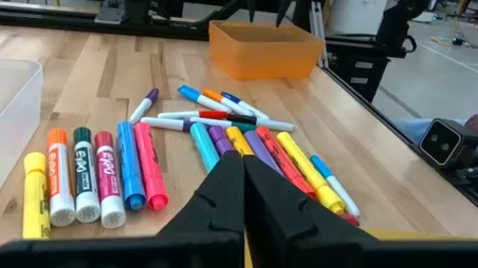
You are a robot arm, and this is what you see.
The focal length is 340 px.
Q: how long is the thing, the orange bin at pixel x=259, y=51
a: 31 millimetres b: 110 millimetres c: 206 millimetres d: 58 millimetres
A: c
Q: Give me the depth of the neon pink marker at pixel x=151, y=173.
a: 311 millimetres b: 198 millimetres c: 488 millimetres d: 126 millimetres
A: a
Q: Estimate the camera's range to the orange bin at pixel x=259, y=51.
a: 273 millimetres b: 573 millimetres
A: b
Q: What's the as-the-crow-flies distance from the neon pink marker at pixel x=151, y=173 to the orange bin at pixel x=259, y=51?
a: 164 millimetres b: 332 millimetres
A: b
